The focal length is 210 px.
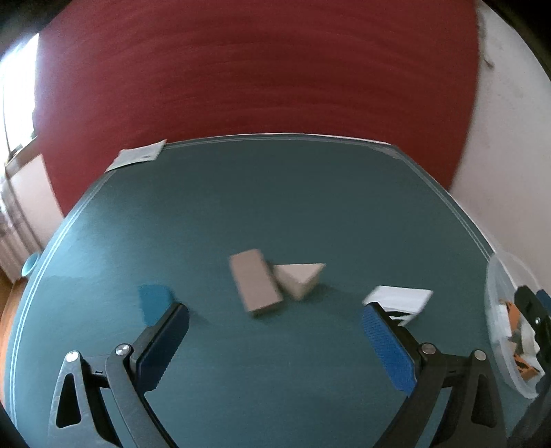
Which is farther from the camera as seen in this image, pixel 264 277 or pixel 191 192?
pixel 191 192

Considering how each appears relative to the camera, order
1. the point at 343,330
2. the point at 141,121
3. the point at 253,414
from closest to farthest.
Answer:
the point at 253,414 → the point at 343,330 → the point at 141,121

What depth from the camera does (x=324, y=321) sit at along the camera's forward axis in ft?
0.530

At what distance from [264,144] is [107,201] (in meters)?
0.328

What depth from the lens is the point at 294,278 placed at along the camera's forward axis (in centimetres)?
15.8

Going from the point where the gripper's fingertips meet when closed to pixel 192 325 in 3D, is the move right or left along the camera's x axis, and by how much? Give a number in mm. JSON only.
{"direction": "left", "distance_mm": 67}

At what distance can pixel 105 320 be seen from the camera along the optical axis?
0.144 meters

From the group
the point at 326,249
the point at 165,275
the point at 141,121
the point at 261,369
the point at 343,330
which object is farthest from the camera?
the point at 141,121

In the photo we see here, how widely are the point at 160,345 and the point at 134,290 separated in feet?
0.444

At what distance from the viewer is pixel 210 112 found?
44.8 cm

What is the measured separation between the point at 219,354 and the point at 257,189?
0.724ft

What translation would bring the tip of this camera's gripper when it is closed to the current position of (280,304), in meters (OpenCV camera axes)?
(0.005, 0.017, 0.037)

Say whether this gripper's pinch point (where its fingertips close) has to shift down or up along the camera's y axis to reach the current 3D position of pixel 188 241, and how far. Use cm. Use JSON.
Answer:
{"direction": "up", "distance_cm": 3.4}

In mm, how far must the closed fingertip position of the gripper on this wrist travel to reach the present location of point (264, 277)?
45

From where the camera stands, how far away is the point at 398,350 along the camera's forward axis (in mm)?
64

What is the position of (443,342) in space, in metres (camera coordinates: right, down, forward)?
(0.159, 0.096, 0.138)

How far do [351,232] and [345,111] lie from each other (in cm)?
44.3

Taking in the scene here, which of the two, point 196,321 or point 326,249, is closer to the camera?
point 196,321

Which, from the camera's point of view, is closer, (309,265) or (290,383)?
(290,383)

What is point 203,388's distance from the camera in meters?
0.119

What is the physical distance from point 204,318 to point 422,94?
0.808 metres

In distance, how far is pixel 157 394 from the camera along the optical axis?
109mm

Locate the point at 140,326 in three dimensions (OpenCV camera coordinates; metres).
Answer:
(-0.117, 0.074, 0.147)

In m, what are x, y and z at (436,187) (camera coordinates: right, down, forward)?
(0.335, -0.111, 0.340)

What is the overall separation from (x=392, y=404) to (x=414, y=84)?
2.508 feet

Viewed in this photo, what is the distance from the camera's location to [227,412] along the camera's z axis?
10.8cm

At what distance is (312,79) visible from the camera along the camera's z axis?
1.388 ft
